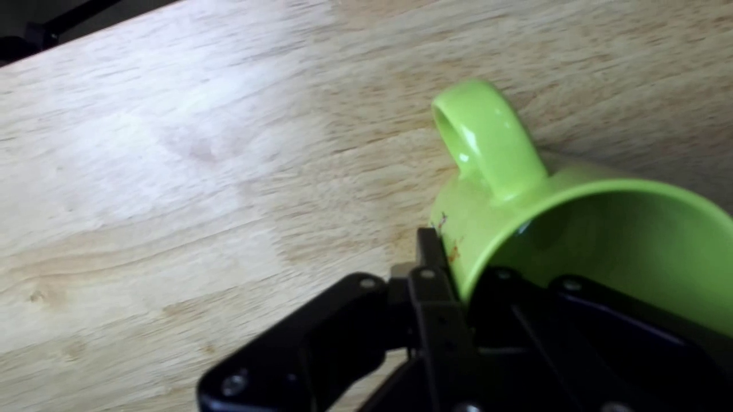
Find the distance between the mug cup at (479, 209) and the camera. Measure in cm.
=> 13.9 cm
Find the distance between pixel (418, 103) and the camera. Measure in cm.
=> 19.7 cm
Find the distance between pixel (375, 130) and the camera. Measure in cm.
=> 20.1 cm
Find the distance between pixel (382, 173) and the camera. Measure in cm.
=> 20.6 cm
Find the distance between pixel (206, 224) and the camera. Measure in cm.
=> 21.7 cm
